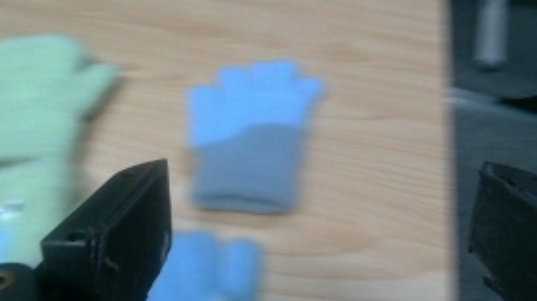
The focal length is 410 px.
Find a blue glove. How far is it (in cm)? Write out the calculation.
Location: (250, 111)
Endpoints: (189, 137), (303, 137)
Span in pixels = 303 - 189 = 114 px
Real span ~ 7.0 cm
Depth = focal length * real span / span in pixels = 410 * 7.0 / 114 = 25.2 cm
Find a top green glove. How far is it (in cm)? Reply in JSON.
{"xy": [42, 86], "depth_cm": 25.6}
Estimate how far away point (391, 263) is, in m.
0.21
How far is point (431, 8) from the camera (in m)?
0.38
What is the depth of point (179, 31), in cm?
33.6
